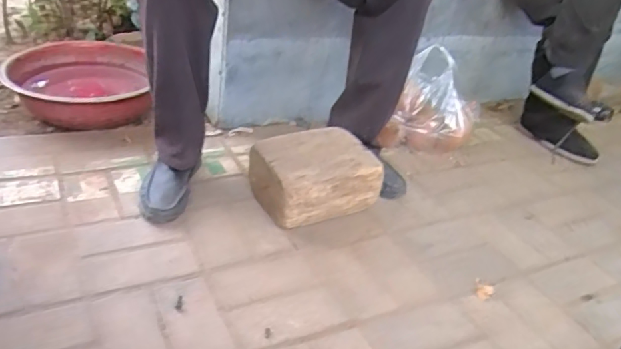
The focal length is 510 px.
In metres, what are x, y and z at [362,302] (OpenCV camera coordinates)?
(0.090, 0.220, 0.884)

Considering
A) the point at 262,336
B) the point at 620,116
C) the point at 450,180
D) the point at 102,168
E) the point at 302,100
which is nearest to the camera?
the point at 262,336

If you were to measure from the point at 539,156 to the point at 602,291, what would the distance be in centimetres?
55.2

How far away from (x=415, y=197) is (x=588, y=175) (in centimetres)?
59.7

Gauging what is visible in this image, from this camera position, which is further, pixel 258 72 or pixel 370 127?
pixel 258 72

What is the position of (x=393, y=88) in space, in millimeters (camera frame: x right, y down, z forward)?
(177, -185, 1096)

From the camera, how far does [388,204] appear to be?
1.150 metres

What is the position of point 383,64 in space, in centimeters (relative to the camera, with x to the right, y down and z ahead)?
(15.1, -22.7, 106.3)

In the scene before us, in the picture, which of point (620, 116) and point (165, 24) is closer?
point (165, 24)

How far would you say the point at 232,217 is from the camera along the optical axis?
1.054 m

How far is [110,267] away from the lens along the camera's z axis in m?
0.888

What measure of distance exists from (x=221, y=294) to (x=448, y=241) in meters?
0.484

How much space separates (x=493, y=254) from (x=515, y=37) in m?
1.004

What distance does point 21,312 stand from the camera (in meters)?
0.781

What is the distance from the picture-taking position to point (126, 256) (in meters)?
0.917

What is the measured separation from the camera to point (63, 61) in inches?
56.72

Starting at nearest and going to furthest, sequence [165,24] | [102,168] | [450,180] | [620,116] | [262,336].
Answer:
[262,336] < [165,24] < [102,168] < [450,180] < [620,116]

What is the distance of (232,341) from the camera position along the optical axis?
2.580ft

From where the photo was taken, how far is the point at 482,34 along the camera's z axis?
65.98 inches

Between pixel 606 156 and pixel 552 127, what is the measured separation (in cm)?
22.3

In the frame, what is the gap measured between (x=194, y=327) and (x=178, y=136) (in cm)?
40.5

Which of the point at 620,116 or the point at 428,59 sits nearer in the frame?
the point at 428,59

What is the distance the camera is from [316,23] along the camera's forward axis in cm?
134.7
